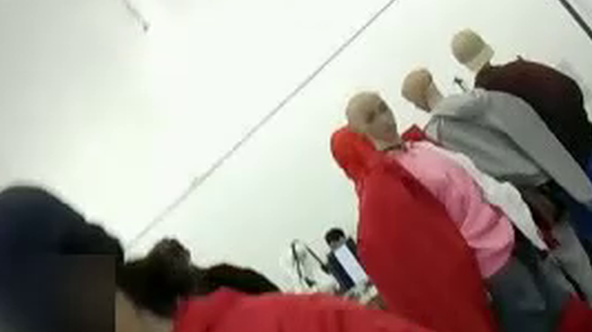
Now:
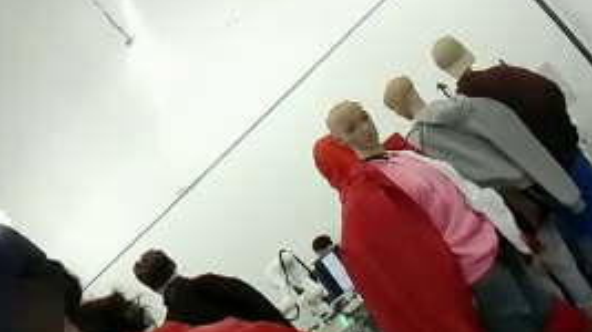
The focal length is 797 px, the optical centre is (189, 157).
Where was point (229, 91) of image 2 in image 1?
[246, 81]
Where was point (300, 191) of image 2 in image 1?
[315, 182]
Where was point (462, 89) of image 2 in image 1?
[480, 83]
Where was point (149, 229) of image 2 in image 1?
[163, 216]
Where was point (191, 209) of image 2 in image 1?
[206, 197]
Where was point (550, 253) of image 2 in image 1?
[565, 250]
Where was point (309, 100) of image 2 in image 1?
[327, 90]
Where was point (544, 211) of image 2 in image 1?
[559, 208]
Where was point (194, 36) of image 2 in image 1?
[212, 25]
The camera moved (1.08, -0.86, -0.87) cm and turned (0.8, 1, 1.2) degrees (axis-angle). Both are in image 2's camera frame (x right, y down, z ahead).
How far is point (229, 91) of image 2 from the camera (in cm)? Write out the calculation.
Match in image 1: (246, 81)
Lens distortion: small
Without the rotation = (246, 81) rotated by (-0.8, -1, -1.2) degrees = (230, 91)
Parallax in x = 230 - 229 = 1 px, too small to triangulate
Estimated depth ≈ 642.6 cm
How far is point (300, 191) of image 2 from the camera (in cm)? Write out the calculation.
Match in image 1: (315, 182)
Lens distortion: small
Without the rotation = (315, 182) rotated by (-0.8, -1, -1.2) degrees = (301, 191)
Parallax in x = 301 - 300 = 1 px, too small to triangulate
Estimated depth ≈ 635.1 cm
